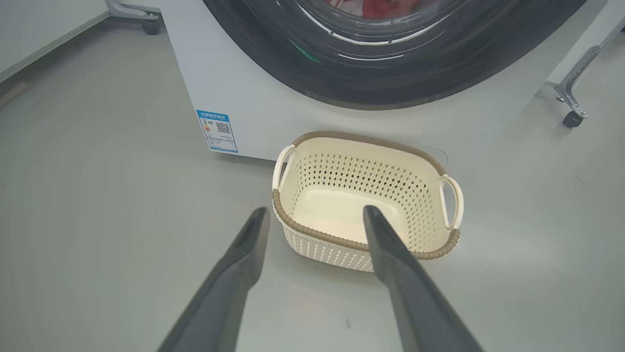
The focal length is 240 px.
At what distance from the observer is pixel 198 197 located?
0.461m

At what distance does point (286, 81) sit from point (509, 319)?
1.675ft

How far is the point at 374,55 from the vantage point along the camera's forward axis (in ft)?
0.962

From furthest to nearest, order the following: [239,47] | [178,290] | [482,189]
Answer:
1. [482,189]
2. [178,290]
3. [239,47]

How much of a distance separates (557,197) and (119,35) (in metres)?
1.416

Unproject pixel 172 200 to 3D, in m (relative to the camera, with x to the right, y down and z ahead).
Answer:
(-0.270, 0.026, 0.450)

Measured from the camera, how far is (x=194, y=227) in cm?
42.3

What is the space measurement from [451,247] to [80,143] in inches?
29.23

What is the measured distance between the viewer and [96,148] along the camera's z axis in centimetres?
50.3

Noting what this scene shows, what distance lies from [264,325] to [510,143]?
778 millimetres

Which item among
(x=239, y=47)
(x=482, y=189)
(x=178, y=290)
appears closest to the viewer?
(x=239, y=47)

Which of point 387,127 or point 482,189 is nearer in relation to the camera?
point 387,127

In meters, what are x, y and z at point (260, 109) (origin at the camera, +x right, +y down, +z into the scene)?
(-0.091, -0.131, 0.401)

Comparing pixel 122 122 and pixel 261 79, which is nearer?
pixel 261 79

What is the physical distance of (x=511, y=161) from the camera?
621 mm

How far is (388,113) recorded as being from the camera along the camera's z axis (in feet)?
1.235

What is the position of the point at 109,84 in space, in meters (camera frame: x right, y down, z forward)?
(-0.571, -0.287, 0.639)

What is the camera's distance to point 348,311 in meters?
0.365

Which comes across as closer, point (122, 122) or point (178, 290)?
point (178, 290)

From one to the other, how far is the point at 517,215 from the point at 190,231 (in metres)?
0.671

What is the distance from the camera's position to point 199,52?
13.20 inches

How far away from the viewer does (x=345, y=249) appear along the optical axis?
0.304m

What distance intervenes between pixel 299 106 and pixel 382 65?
142mm
